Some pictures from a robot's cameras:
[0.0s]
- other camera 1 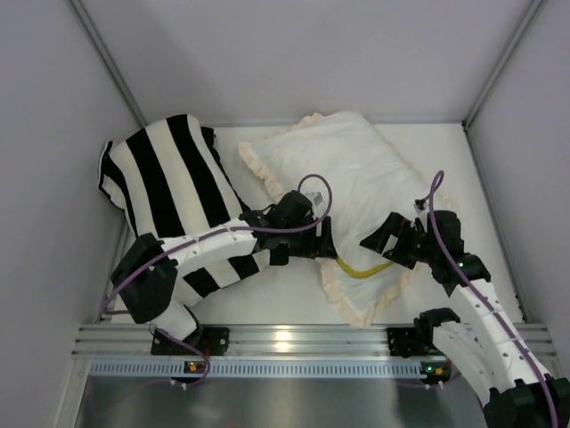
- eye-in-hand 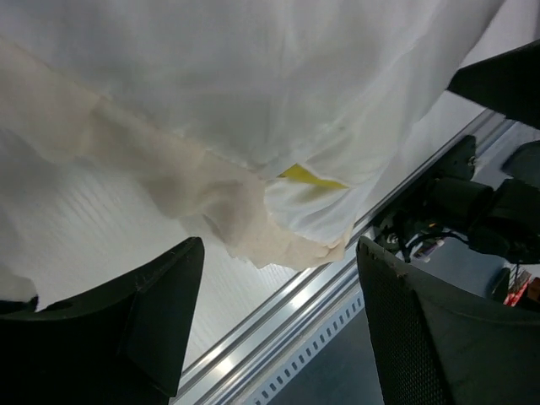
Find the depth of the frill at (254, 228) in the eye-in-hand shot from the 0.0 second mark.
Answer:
0.234 m.
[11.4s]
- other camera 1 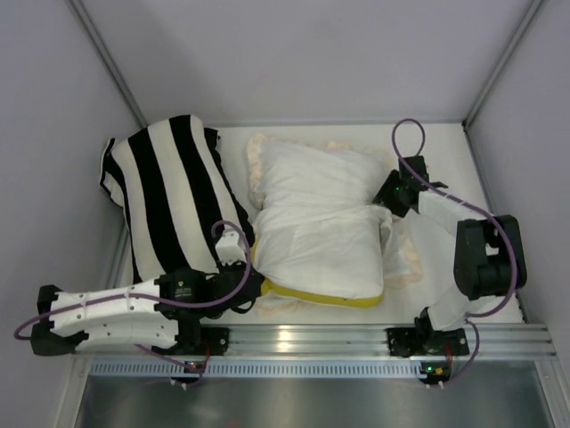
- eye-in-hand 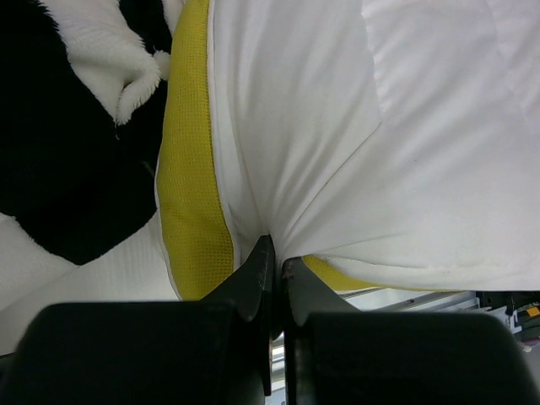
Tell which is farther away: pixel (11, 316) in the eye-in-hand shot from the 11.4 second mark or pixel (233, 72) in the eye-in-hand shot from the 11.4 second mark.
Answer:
Pixel (11, 316) in the eye-in-hand shot from the 11.4 second mark.
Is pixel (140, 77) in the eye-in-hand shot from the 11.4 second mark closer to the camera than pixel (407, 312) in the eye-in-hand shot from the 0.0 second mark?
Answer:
No.
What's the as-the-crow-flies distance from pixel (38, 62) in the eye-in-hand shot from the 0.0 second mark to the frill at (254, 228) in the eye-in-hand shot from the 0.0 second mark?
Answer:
0.151 m.
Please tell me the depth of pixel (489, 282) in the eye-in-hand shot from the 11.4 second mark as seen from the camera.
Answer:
0.188 m.
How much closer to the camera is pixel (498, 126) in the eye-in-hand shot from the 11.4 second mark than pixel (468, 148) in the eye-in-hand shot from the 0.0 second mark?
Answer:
0.220 m.
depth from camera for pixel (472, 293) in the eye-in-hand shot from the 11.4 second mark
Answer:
0.399 m.
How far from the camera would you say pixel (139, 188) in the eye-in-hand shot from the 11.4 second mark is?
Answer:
0.174 m.
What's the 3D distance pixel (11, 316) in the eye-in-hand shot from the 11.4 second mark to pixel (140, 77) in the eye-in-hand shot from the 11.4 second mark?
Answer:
0.199 m.
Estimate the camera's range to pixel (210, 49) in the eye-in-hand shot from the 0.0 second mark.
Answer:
0.178 m.
